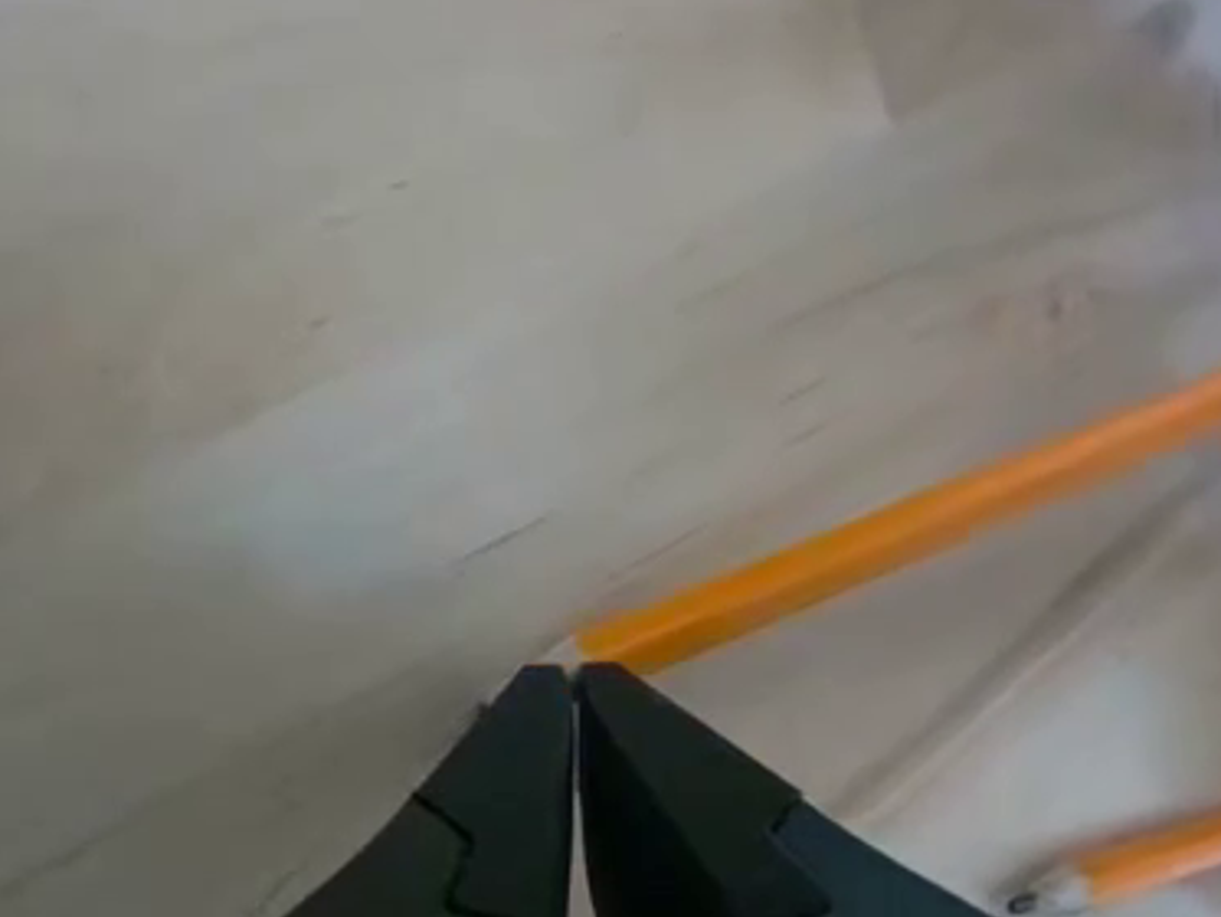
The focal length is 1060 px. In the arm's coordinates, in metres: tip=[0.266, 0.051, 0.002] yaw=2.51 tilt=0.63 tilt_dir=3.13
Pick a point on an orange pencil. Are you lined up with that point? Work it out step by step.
Orange pencil: at (613, 630)
Spot straight below the gripper: (552, 707)
Offset right in the image ≈ 0.008 m
Offset up in the image ≈ 0.007 m
Image right, in the arm's axes = (cos(yaw), sin(yaw)) = (cos(2.51), sin(2.51)) = (-0.807, 0.590)
Image up, in the arm's axes = (-sin(yaw), cos(yaw)) = (-0.590, -0.807)
Move = offset right · image right + offset up · image up = 0.008 · (-0.807, 0.590) + 0.007 · (-0.590, -0.807) = (-0.011, -0.001) m
New position = tip + move = (0.266, 0.051) + (-0.011, -0.001) = (0.255, 0.050) m
Length of the move = √((-0.011)² + (-0.001)²) = 0.011 m
Lined up (within 0.02 m)? 0.011 < 0.02, so yes
